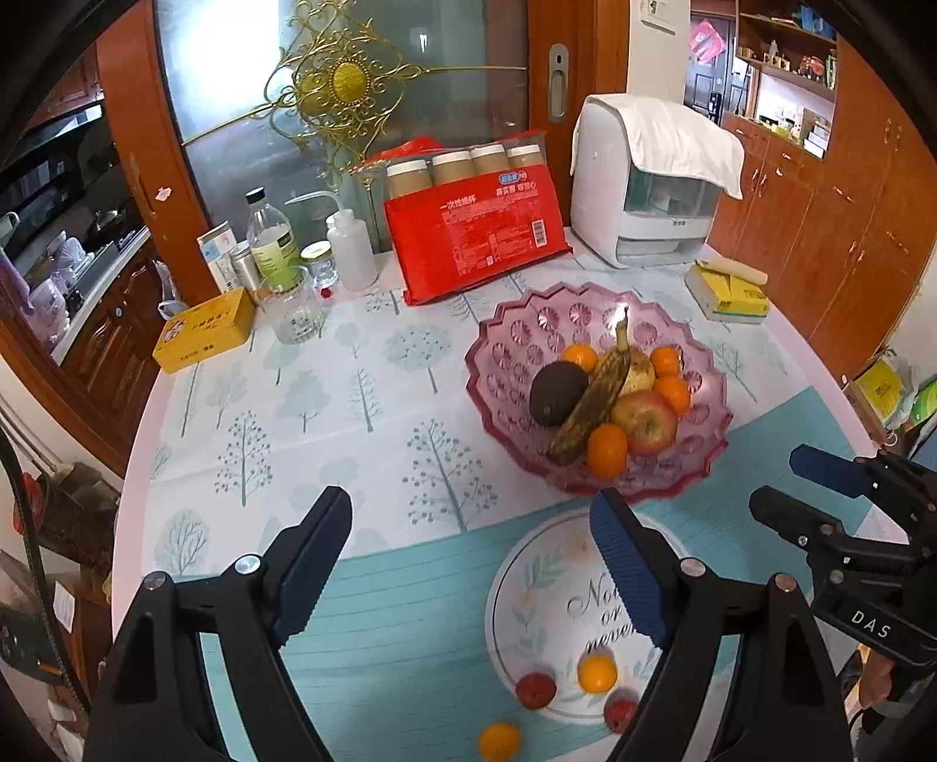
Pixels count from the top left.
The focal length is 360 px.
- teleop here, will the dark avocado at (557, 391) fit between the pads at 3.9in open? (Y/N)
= Y
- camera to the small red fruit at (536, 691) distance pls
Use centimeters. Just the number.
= 20.0
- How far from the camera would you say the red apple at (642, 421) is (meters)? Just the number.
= 0.295
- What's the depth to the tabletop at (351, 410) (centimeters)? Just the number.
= 40.0
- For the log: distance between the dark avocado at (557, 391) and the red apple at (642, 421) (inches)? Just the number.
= 3.4
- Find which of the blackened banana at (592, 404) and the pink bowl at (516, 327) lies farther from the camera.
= pink bowl
